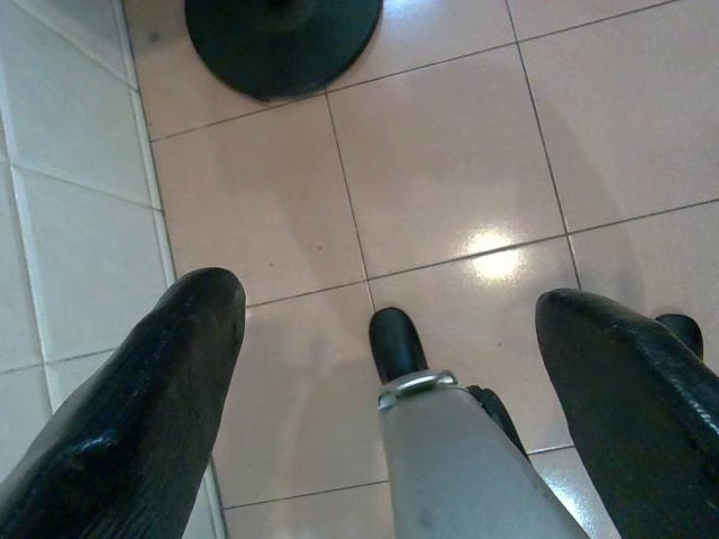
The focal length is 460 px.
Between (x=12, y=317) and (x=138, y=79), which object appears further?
(x=138, y=79)

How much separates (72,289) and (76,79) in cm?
27.4

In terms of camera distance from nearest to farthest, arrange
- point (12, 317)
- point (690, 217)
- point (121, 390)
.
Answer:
point (121, 390)
point (12, 317)
point (690, 217)

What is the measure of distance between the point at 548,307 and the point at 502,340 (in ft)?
1.870

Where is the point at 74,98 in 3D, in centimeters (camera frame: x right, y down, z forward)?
(-35.4, -20.8, 55.3)

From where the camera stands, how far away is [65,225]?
0.489 meters

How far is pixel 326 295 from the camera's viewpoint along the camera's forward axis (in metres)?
0.673

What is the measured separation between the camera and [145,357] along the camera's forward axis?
0.065 m

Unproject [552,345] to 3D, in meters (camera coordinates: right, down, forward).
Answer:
(0.039, 0.016, 0.097)

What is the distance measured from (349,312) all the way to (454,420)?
429mm

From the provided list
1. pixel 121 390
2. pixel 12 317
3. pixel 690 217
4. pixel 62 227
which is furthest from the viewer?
pixel 690 217

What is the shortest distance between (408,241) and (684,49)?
460 mm

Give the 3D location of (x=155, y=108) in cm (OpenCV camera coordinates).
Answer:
(-32.5, -24.9, 70.6)

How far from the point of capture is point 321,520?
0.670m

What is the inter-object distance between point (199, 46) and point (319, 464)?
0.653 m

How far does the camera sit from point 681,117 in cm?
62.6

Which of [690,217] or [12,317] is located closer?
[12,317]

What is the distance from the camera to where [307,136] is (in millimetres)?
681

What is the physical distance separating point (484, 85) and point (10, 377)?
0.652 metres

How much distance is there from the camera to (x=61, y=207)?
1.599 ft

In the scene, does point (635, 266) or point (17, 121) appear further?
point (635, 266)

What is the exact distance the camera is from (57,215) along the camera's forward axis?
1.578 feet

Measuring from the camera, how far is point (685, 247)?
2.029 ft
